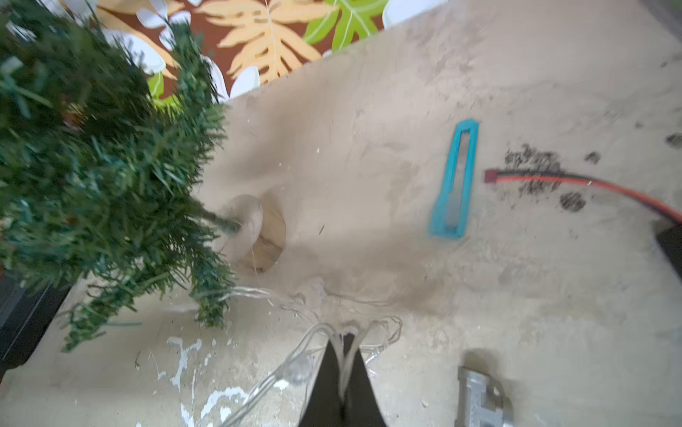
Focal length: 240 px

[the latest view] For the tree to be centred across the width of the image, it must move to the right.
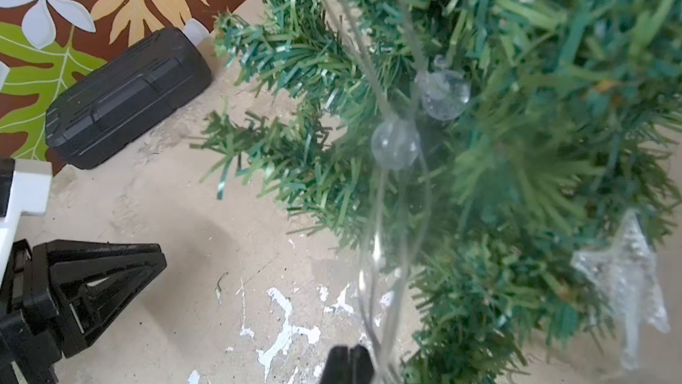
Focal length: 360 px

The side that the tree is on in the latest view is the right.
